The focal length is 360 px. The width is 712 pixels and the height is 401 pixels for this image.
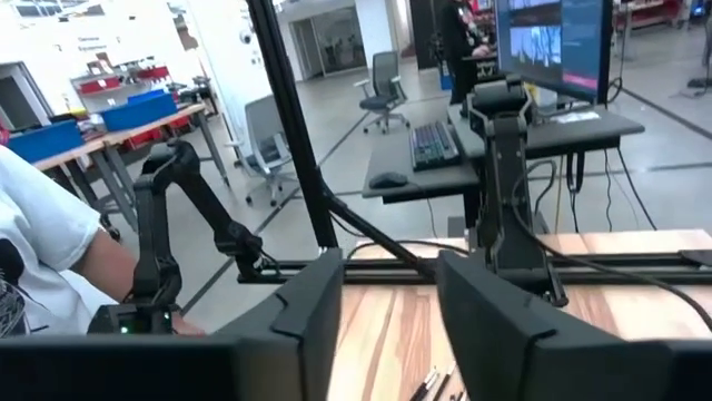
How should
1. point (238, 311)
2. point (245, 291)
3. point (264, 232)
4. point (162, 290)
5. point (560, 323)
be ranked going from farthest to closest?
point (264, 232), point (245, 291), point (238, 311), point (162, 290), point (560, 323)

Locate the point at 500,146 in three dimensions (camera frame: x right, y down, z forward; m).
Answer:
(0.184, -0.071, 0.459)

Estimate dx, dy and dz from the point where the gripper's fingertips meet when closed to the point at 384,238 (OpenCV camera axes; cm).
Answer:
(4.9, 6.0, 65.8)

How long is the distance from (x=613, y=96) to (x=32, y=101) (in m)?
6.181

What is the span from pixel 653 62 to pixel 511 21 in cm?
557.0

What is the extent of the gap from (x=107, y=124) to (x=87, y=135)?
177mm

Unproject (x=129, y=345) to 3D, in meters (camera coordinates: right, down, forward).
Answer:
(-0.023, 0.015, 0.036)

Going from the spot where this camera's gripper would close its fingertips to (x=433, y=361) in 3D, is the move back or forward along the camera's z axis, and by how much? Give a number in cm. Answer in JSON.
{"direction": "forward", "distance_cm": 50.3}

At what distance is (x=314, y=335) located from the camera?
6.9 cm

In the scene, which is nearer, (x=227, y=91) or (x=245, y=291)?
(x=245, y=291)

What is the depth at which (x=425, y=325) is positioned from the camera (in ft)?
2.249

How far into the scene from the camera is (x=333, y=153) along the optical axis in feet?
14.162

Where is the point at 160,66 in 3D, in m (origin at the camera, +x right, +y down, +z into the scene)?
(-2.545, -1.766, 4.669)

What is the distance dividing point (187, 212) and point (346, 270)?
3.395m

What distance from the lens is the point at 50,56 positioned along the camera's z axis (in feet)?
12.570

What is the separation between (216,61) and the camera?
3499 millimetres

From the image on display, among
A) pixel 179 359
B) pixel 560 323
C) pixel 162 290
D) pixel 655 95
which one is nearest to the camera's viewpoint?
pixel 179 359

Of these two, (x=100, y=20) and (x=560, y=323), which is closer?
(x=560, y=323)

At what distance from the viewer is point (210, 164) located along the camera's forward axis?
4599mm

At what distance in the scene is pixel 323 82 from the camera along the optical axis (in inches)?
228.52

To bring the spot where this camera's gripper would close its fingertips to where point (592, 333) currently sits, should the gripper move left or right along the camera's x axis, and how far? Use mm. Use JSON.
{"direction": "right", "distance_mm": 29}

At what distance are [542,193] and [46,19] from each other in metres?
5.106

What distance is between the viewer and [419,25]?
5415mm

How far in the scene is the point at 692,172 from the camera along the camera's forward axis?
8.139 feet

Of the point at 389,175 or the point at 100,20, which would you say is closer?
the point at 389,175

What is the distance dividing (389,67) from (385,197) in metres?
4.136

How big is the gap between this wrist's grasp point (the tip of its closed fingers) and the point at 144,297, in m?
0.590
